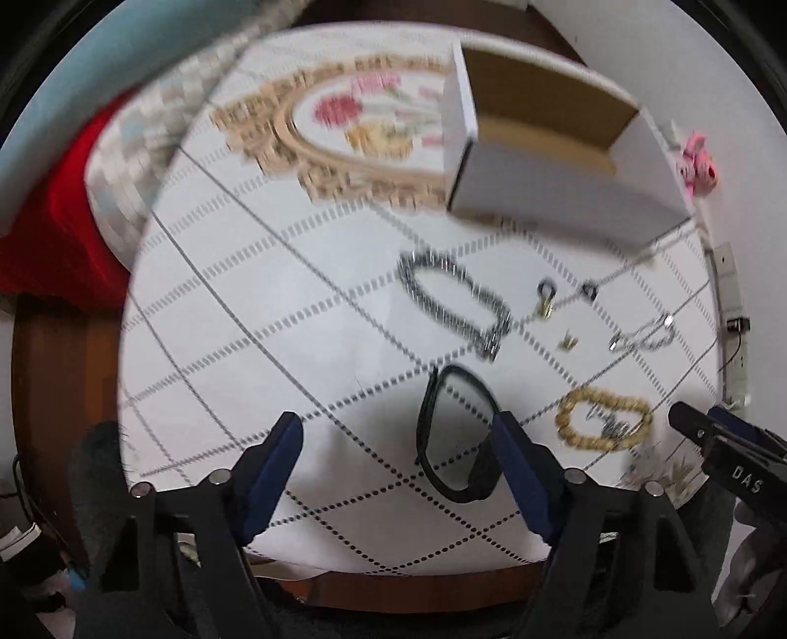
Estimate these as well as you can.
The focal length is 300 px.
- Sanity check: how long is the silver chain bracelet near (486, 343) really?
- 3.2 inches
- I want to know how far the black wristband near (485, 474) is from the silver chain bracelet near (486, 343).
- 3.1 inches
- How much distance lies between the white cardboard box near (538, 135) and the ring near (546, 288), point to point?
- 5.8 inches
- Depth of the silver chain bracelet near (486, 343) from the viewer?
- 6.9 inches
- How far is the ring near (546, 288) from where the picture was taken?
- 7.2 inches
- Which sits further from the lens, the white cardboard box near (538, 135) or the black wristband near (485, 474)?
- The white cardboard box
